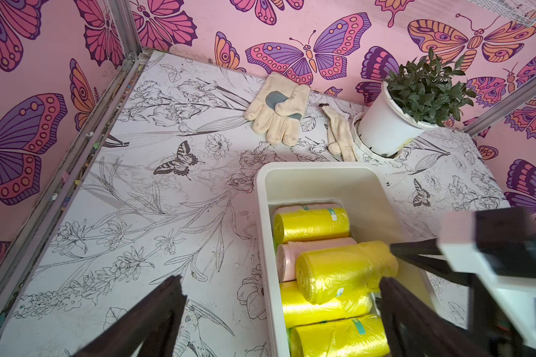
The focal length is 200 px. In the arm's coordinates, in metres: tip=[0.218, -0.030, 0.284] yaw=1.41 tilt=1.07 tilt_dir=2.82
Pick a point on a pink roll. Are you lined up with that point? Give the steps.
Pink roll: pixel (289, 250)
Going straight down, the gripper lands at: (233, 308)
Offset right in the image ≈ 0.063 m
Offset up in the image ≈ 0.063 m
Image right, in the arm's axes = (cos(yaw), sin(yaw)) = (cos(1.41), sin(1.41)) = (0.160, 0.987)
Image up, in the arm's axes = (-sin(yaw), cos(yaw)) = (-0.987, 0.160)
Move = offset right × image right + offset up × image up = 0.063 × (0.160, 0.987) + 0.063 × (-0.987, 0.160) = (-0.052, 0.072) m
Goal = tip + move = (0.218, -0.030) + (-0.052, 0.072) = (0.166, 0.042) m
Length of the move = √((-0.052)² + 0.072²) = 0.089 m
Lined up (within 0.02 m)? 0.089 ≥ 0.02, so no
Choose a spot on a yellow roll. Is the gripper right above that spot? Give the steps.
Yellow roll: pixel (352, 338)
Going straight down, the gripper lands at: (233, 308)
Offset right in the image ≈ 0.144 m
Offset up in the image ≈ -0.033 m
Image right, in the arm's axes = (cos(yaw), sin(yaw)) = (cos(1.41), sin(1.41)) = (0.160, 0.987)
Image up, in the arm's axes = (-sin(yaw), cos(yaw)) = (-0.987, 0.160)
Move = offset right × image right + offset up × image up = 0.144 × (0.160, 0.987) + (-0.033) × (-0.987, 0.160) = (0.056, 0.137) m
Goal = tip + move = (0.218, -0.030) + (0.056, 0.137) = (0.274, 0.107) m
Length of the move = √(0.056² + 0.137²) = 0.148 m
Lined up (within 0.02 m)? 0.148 ≥ 0.02, so no
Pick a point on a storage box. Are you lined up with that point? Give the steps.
Storage box: pixel (344, 183)
Going straight down, the gripper lands at: (233, 308)
Offset right in the image ≈ 0.162 m
Offset up in the image ≈ 0.173 m
Image right, in the arm's axes = (cos(yaw), sin(yaw)) = (cos(1.41), sin(1.41)) = (0.160, 0.987)
Image up, in the arm's axes = (-sin(yaw), cos(yaw)) = (-0.987, 0.160)
Move = offset right × image right + offset up × image up = 0.162 × (0.160, 0.987) + 0.173 × (-0.987, 0.160) = (-0.145, 0.188) m
Goal = tip + move = (0.218, -0.030) + (-0.145, 0.188) = (0.073, 0.158) m
Length of the move = √((-0.145)² + 0.188²) = 0.237 m
Lined up (within 0.02 m)? 0.237 ≥ 0.02, so no
